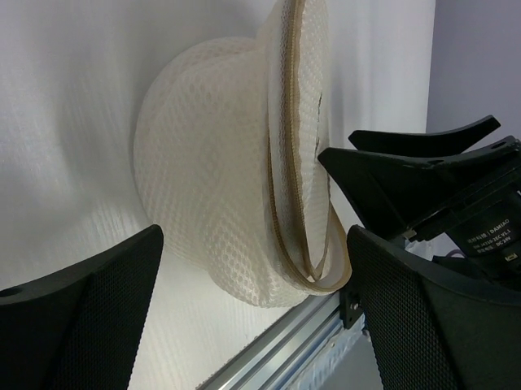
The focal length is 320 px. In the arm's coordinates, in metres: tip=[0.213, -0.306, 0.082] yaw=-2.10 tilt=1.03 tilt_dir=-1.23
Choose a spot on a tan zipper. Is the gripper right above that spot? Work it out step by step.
Tan zipper: pixel (295, 195)
Going straight down, the gripper lands at: (254, 235)
Error right in the picture ≈ -0.004 m
Error up in the picture ≈ 0.023 m
Picture right, in the arm's axes = (cos(yaw), sin(yaw)) = (cos(-2.10), sin(-2.10)) = (-0.505, -0.863)
Picture up, in the arm's axes = (-sin(yaw), cos(yaw)) = (0.863, -0.505)
Move = error right × picture right + error up × picture up = -0.004 × (-0.505, -0.863) + 0.023 × (0.863, -0.505) = (0.022, -0.008) m
Goal = tip + move = (0.213, -0.306) + (0.022, -0.008) = (0.235, -0.314) m
Distance to move = √(0.022² + (-0.008)²) = 0.023 m
Lined up (within 0.02 m)? 0.023 ≥ 0.02, so no
